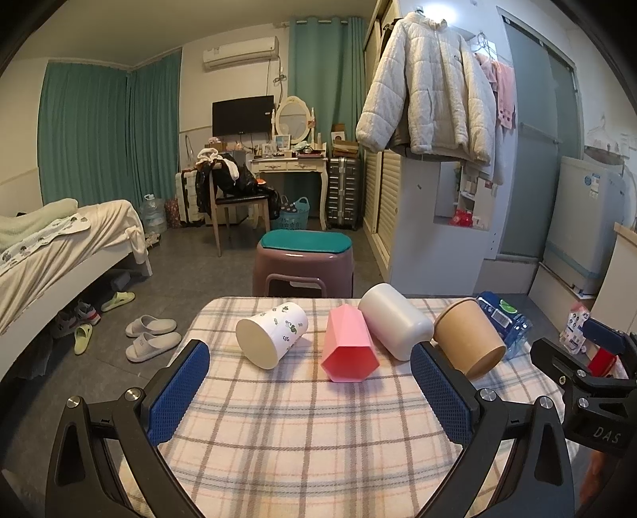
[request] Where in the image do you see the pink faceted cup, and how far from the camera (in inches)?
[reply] (348, 344), 10.1 inches
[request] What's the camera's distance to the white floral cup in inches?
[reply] 10.8 inches
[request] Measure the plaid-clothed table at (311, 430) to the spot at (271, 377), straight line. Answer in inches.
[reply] 3.5 inches
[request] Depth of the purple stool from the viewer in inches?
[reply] 29.0 inches
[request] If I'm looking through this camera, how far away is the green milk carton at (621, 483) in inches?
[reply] I can't see the green milk carton here.
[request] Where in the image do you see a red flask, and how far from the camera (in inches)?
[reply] This image doesn't seem to have a red flask in it.
